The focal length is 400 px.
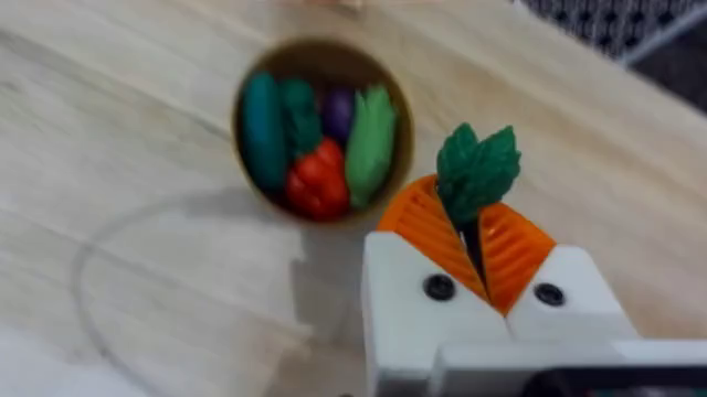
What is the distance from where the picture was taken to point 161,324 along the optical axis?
35.0 cm

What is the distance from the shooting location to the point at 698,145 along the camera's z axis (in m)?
0.524

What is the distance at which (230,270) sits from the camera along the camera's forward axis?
1.219 feet

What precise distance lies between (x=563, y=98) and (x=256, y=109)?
382mm

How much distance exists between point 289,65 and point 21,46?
0.253m

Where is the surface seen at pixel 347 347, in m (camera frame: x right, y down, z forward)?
(-0.003, 0.137, 0.378)

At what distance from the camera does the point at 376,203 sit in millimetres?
343

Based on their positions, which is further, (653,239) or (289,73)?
(653,239)

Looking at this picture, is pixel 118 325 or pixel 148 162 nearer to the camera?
pixel 118 325

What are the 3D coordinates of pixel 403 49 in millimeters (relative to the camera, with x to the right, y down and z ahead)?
(61, -176, 459)

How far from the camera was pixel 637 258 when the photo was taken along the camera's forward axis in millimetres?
468

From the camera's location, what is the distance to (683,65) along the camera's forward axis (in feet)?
4.893

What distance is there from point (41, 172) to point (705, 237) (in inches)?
28.66

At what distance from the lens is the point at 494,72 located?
480 mm

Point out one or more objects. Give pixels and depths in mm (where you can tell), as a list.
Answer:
- bucket (320,126): 356 mm
- vegetable (476,167)

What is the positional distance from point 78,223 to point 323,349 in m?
0.245

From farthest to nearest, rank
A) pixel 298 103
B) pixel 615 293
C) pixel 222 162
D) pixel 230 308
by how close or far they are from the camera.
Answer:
pixel 615 293, pixel 222 162, pixel 230 308, pixel 298 103

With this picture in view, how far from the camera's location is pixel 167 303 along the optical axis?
355mm
